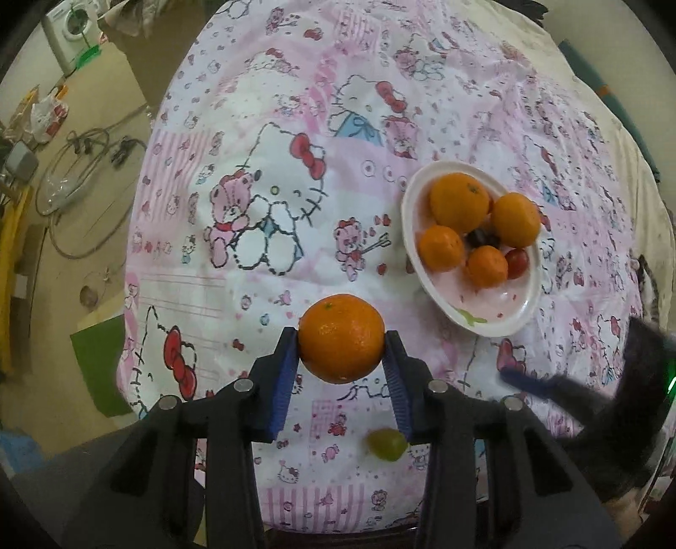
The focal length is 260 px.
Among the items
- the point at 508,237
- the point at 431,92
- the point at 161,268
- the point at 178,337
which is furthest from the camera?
the point at 431,92

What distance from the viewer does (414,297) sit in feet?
0.756

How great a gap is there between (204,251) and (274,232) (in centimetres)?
6.0

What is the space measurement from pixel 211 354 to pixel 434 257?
199 millimetres

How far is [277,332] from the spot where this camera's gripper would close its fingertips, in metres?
0.070

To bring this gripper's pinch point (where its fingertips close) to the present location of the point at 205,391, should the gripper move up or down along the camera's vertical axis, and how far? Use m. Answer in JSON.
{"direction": "down", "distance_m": 0.055}

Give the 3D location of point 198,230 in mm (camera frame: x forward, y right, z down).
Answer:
(193, -117, -34)

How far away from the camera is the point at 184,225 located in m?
0.200

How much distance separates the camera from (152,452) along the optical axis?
0.150ft

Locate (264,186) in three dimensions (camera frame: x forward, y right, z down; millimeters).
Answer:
(201, -62, -70)

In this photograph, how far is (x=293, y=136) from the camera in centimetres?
21.3

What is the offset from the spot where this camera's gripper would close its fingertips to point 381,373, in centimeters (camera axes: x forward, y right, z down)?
(7.3, 3.5, 5.1)

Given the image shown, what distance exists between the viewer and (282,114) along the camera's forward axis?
214 mm

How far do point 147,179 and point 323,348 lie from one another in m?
0.253

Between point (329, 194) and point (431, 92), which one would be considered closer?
point (329, 194)

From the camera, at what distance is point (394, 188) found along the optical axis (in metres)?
0.241

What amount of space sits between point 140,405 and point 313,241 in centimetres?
23.1

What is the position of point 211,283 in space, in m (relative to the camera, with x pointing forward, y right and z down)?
(0.182, -0.098, 0.009)

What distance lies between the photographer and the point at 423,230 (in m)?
0.246

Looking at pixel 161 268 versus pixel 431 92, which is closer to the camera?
pixel 161 268

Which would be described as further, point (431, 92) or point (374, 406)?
point (431, 92)

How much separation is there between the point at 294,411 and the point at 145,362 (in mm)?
151

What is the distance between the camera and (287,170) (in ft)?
0.681

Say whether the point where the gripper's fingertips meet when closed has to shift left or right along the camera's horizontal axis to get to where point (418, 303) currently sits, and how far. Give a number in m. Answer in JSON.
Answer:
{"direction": "right", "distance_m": 0.073}

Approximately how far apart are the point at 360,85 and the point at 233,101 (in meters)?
0.157

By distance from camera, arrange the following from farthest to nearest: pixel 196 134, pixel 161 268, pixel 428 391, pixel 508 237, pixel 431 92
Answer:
pixel 431 92 → pixel 508 237 → pixel 196 134 → pixel 161 268 → pixel 428 391

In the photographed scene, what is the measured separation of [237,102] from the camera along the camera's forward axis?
0.714 feet
